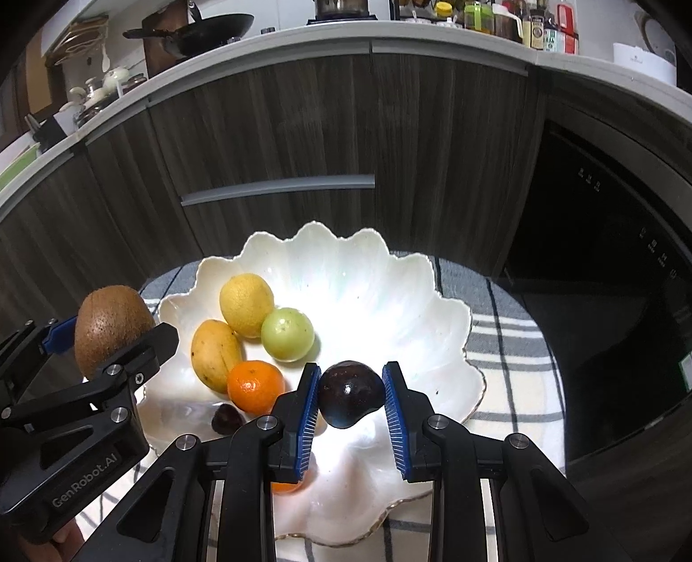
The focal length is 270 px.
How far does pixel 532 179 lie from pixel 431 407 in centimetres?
69.6

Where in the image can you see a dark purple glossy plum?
(350, 395)

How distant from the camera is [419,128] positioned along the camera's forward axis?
1.784ft

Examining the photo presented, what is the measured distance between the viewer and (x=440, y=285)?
30.9 centimetres

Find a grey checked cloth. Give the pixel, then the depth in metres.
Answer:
(506, 343), 0.245 metres

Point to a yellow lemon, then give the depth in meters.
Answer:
[247, 304], 0.236 meters

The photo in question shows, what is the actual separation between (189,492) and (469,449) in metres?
0.07

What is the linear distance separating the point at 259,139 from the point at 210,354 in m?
0.57

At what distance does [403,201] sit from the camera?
688 millimetres

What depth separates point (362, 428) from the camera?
0.20m

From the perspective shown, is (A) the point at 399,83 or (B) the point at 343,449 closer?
(B) the point at 343,449

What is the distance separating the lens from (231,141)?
590mm

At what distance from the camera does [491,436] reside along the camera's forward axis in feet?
0.60

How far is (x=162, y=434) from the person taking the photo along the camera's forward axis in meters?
0.16

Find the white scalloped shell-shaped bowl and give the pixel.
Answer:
(391, 276)

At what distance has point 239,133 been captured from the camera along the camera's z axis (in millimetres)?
578

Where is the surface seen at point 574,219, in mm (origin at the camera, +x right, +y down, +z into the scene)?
(449, -131, 395)

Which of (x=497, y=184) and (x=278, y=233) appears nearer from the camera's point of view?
(x=497, y=184)

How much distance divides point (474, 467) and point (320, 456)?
0.17 m

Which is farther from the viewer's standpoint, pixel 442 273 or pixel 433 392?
pixel 442 273

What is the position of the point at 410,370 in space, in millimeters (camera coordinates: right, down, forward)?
(55, 76, 222)
